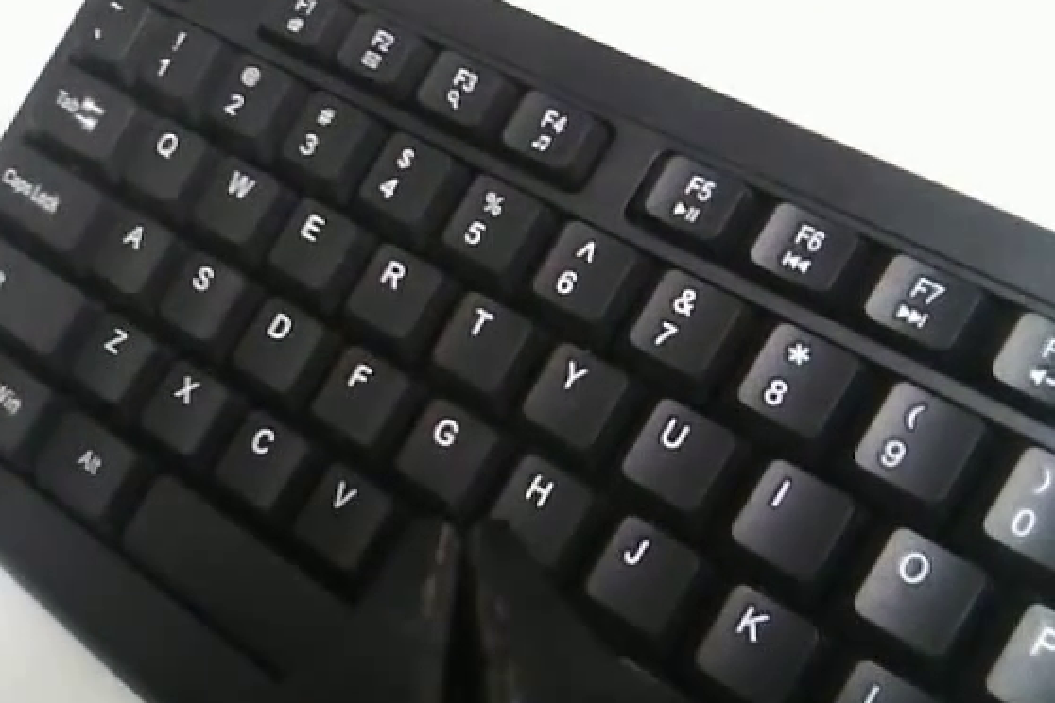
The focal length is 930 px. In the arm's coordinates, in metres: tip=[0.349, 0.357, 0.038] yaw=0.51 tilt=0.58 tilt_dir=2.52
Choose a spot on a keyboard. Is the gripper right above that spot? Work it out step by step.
Keyboard: at (329, 254)
Where the gripper would land: (509, 616)
Error right in the picture ≈ -0.034 m
Error up in the picture ≈ 0.064 m
Picture right, in the arm's axes = (cos(yaw), sin(yaw)) = (cos(0.51), sin(0.51)) = (0.873, 0.488)
Picture up, in the arm's axes = (-sin(yaw), cos(yaw)) = (-0.488, 0.873)
Move = error right * picture right + error up * picture up = -0.034 * (0.873, 0.488) + 0.064 * (-0.488, 0.873) = (-0.061, 0.039) m
New position = tip + move = (0.349, 0.357) + (-0.061, 0.039) = (0.288, 0.396) m
Length of the move = sqrt((-0.061)^2 + 0.039^2) = 0.072 m
Lined up (within 0.02 m)? 0.072 >= 0.02, so no
